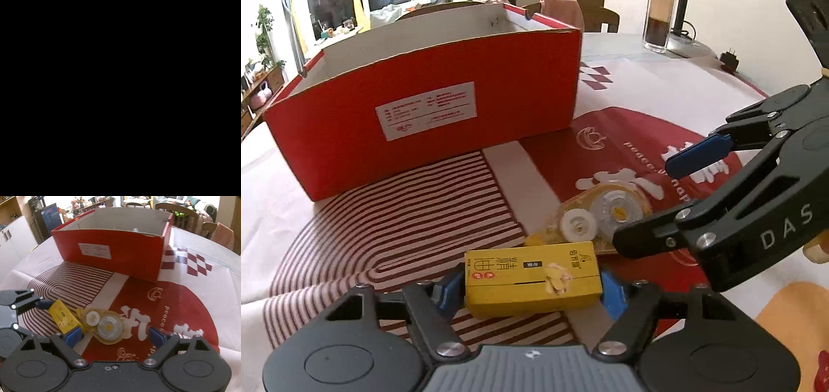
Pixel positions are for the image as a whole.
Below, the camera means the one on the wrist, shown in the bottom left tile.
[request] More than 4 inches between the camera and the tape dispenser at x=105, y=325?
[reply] Yes.
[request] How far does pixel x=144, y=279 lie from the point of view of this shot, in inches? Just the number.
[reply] 9.7
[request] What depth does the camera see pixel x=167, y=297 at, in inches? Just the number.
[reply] 8.4
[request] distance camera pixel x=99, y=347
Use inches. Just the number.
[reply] 6.7
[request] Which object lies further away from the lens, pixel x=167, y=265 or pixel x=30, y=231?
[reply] pixel x=30, y=231
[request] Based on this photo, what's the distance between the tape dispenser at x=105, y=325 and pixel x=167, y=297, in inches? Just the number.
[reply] 4.9
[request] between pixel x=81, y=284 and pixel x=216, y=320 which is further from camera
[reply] pixel x=81, y=284
